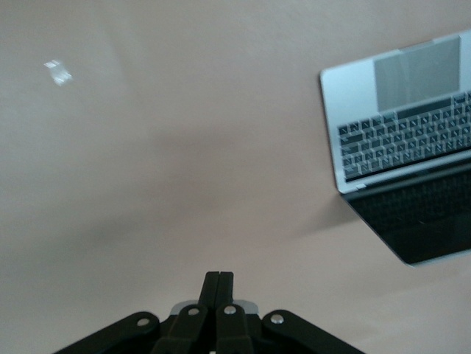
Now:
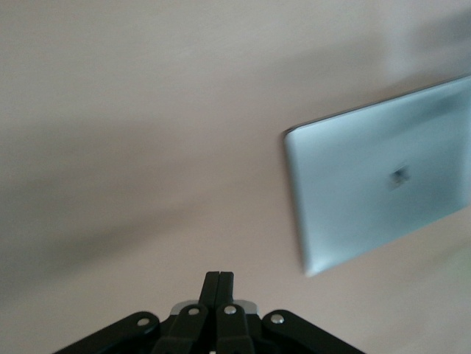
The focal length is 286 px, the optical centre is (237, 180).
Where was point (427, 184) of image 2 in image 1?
[460, 124]
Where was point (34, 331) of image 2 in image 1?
[148, 201]
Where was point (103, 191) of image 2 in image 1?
[192, 110]
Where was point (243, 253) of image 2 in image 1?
[286, 167]
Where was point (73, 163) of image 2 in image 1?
[176, 90]
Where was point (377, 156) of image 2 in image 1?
[403, 95]
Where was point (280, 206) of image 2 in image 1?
[315, 132]
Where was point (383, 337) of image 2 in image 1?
[414, 268]
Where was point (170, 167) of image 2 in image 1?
[235, 96]
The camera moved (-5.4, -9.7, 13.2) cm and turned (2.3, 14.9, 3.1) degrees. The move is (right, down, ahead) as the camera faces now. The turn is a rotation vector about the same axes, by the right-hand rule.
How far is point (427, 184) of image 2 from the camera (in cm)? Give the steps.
In image 1: (460, 124)
Lens distortion: small
Corrected for the turn = (460, 124) rotated by (-2.3, -14.9, -3.1) degrees = (355, 135)
Parallax in x = 355 - 427 = -72 px
Pixels from centre = 355 - 237 = 118 px
Depth = (focal length * move right - pixels from centre * move ahead) / parallax = (286 * (-5.4) - 118 * 13.2) / (-72) = (-1544.4 - 1557.6) / (-72) = -3102 / (-72) = 43.1 cm
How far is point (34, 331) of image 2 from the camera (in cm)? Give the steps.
In image 1: (148, 201)
Lens distortion: small
Corrected for the turn = (148, 201) rotated by (-2.3, -14.9, -3.1) degrees = (58, 224)
Parallax in y = 224 - 331 = -107 px
Pixels from centre = 224 - 180 = 44 px
Depth = (focal length * move down - pixels from centre * move ahead) / parallax = (286 * (-9.7) - 44 * 13.2) / (-107) = (-2774.2 - 580.8) / (-107) = -3355 / (-107) = 31.4 cm
